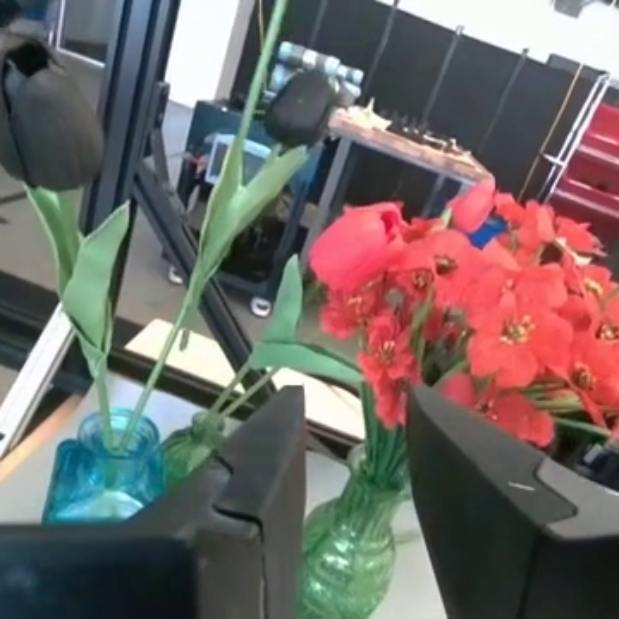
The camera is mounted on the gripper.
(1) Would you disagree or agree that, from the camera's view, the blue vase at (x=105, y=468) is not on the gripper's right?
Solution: Agree.
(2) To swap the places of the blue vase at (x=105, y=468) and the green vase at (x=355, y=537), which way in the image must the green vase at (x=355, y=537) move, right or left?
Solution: Left.
